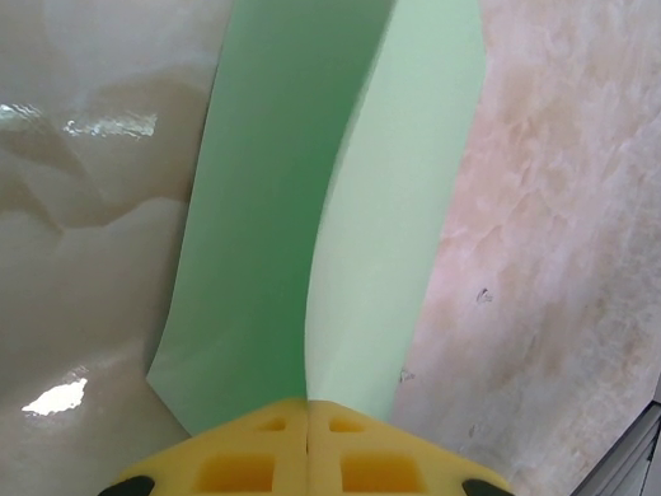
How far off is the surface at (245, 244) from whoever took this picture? 10.9 cm.
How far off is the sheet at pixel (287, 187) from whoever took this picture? 11.1 cm.
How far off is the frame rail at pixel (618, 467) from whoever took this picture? 53.9 cm.
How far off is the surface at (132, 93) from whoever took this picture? 9.1 cm.
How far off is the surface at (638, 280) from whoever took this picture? 39.5 cm.
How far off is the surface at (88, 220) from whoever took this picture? 9.1 cm.
